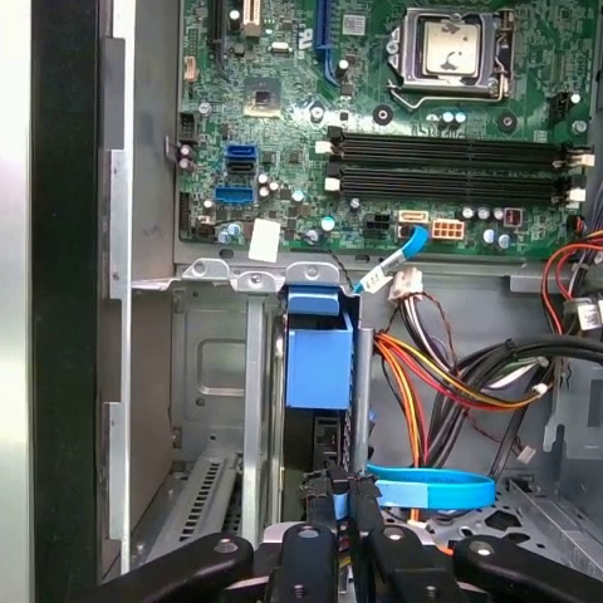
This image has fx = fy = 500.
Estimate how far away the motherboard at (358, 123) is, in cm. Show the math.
Actual span ≈ 24.6 cm
Opposite edges: (179, 119), (586, 129)
Span in pixels = √((586 − 179)² + (129 − 119)²) = 407 px
Depth = focal length × actual span / span in pixels = 500 × 24.6 / 407 = 30.2 cm
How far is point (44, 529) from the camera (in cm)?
15.1
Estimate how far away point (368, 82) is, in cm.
29.9
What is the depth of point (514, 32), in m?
0.30
